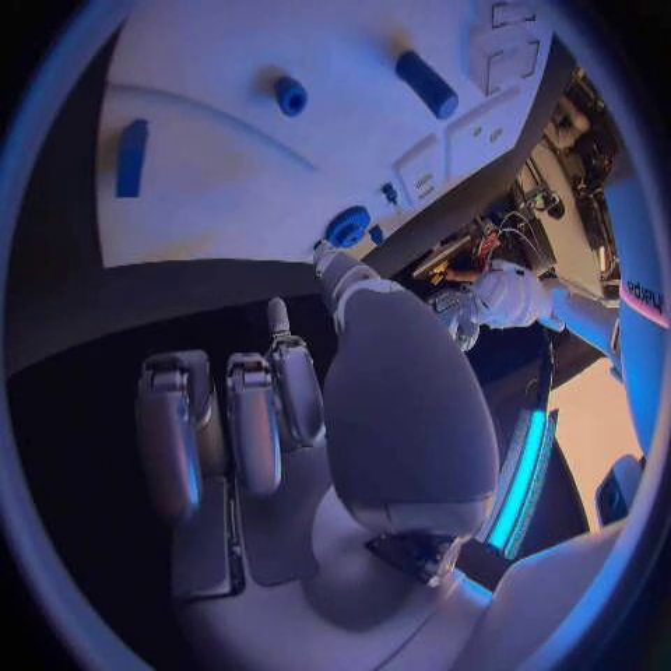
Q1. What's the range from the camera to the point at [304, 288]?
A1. 39.2 centimetres

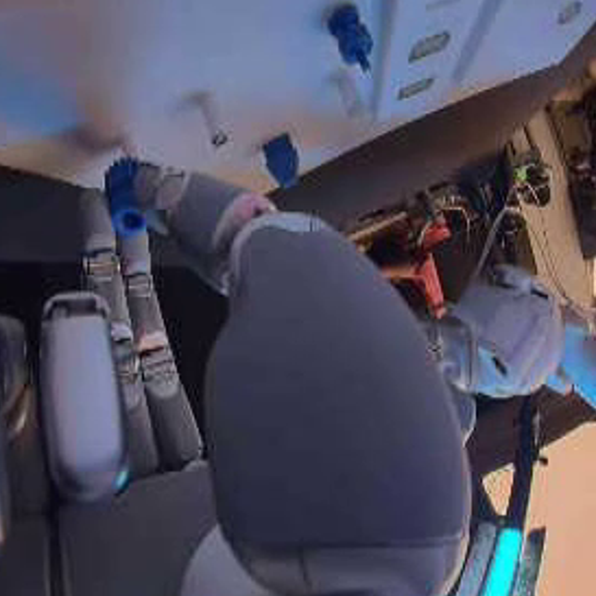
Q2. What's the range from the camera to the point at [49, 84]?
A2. 6.3 centimetres

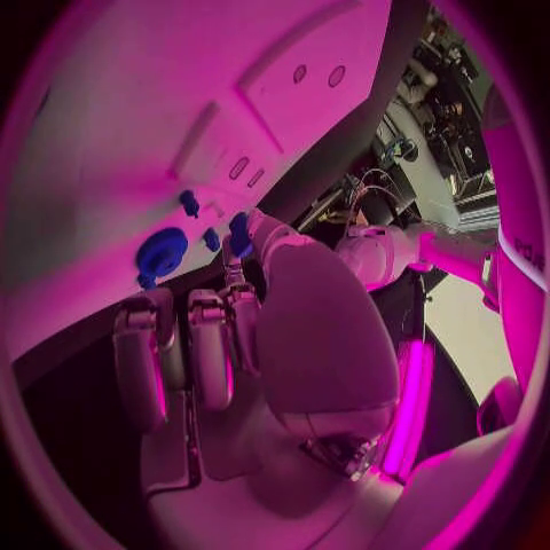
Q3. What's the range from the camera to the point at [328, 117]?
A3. 14.8 centimetres

